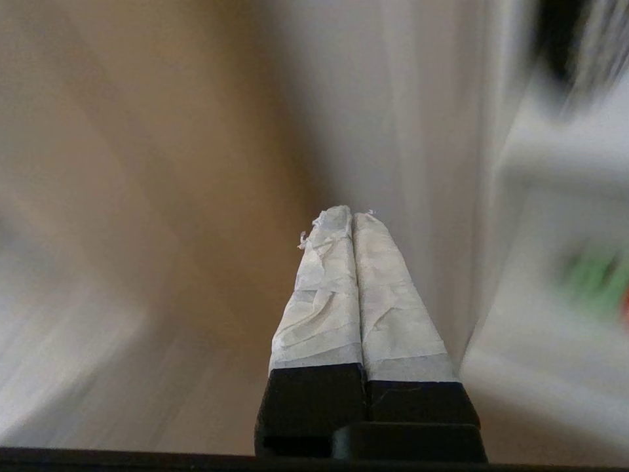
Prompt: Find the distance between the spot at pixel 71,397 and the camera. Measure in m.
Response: 1.012

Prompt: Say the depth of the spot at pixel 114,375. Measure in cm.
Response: 103.9

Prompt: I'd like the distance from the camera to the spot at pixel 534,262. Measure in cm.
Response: 88.1

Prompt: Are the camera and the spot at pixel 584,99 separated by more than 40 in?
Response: No.

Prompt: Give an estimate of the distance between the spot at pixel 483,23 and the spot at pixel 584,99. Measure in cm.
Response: 18.4

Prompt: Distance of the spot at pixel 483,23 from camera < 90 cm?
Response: Yes.

